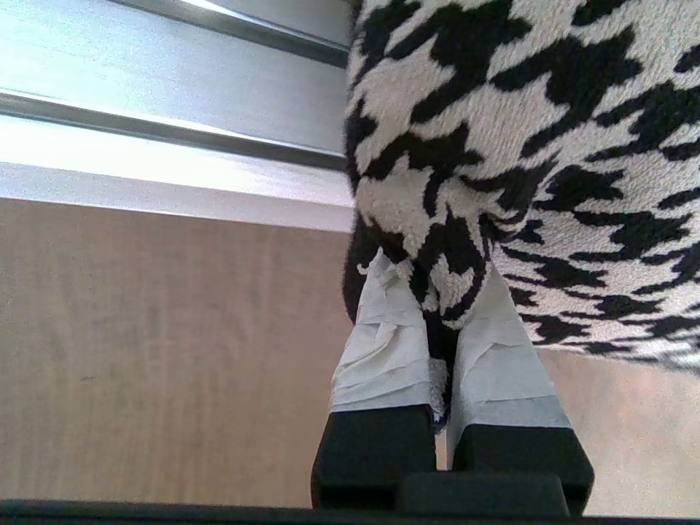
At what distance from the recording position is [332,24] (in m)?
0.20

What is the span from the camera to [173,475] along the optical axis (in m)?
0.32

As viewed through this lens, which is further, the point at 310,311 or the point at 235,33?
the point at 310,311

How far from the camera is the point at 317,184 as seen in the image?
0.23 meters

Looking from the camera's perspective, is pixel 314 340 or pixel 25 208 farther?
pixel 314 340

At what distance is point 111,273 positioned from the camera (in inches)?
10.25

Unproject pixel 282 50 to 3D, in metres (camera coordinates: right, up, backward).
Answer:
(-0.027, 0.086, -0.196)

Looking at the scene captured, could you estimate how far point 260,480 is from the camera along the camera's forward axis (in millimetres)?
348

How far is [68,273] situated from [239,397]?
12.8cm

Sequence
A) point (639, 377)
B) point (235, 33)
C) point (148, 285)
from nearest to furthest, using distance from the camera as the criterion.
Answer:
point (235, 33), point (148, 285), point (639, 377)

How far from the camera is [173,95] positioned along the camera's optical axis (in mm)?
190

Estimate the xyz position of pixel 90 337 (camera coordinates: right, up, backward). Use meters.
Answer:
(-0.140, -0.041, -0.267)

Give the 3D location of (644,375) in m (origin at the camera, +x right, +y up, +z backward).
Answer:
(0.345, -0.132, -0.529)

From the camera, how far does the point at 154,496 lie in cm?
31.4

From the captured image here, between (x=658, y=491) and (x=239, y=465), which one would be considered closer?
(x=239, y=465)

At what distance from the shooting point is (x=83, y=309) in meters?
0.26

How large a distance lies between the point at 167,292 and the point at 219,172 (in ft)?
0.32

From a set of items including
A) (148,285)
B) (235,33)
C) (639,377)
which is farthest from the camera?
(639,377)

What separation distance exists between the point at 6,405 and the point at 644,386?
60.4 centimetres

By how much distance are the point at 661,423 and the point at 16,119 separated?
2.367 ft

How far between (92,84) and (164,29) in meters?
0.03

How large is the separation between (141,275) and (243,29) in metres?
0.14

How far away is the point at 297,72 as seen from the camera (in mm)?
202
